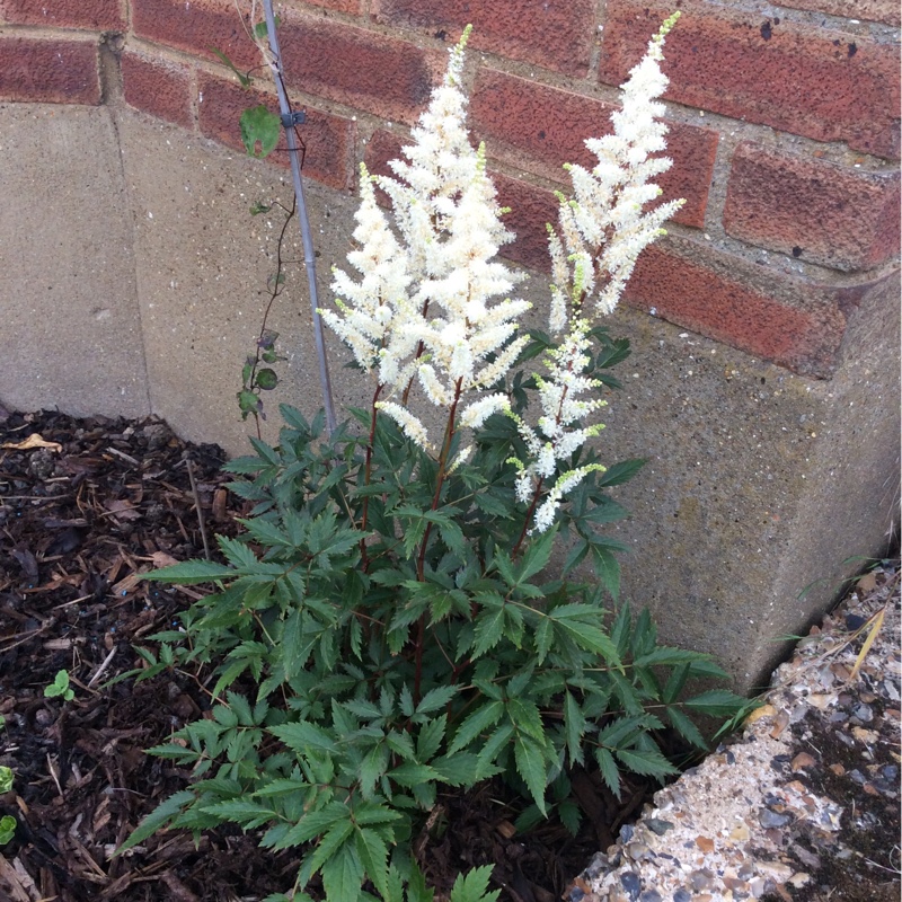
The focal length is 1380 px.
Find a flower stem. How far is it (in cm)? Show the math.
Location: (427, 530)
Endpoints: (414, 701), (461, 377)
Span in the image = √((461 − 414)² + (701 − 377)²) = 327 px
Real span ≈ 22.1 cm
Distance = focal length × real span ÷ span in the image = 1380 × 22.1 ÷ 327 = 93.3 cm
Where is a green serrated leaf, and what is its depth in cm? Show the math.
Location: (191, 573)
Endpoints: (141, 576), (233, 571)
Span in the image = √((233 − 141)² + (576 − 571)²) = 92 px
Real span ≈ 6.3 cm
Distance = focal length × real span ÷ span in the image = 1380 × 6.3 ÷ 92 = 94.5 cm
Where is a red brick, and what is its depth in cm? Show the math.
Location: (565, 132)
Endpoints: (470, 103), (709, 177)
Span in the image = √((709 − 470)² + (177 − 103)²) = 250 px
Real span ≈ 18.8 cm
Distance = focal length × real span ÷ span in the image = 1380 × 18.8 ÷ 250 = 103.8 cm
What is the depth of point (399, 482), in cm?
94.7
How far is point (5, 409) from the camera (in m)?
1.473
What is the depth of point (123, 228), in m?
1.396
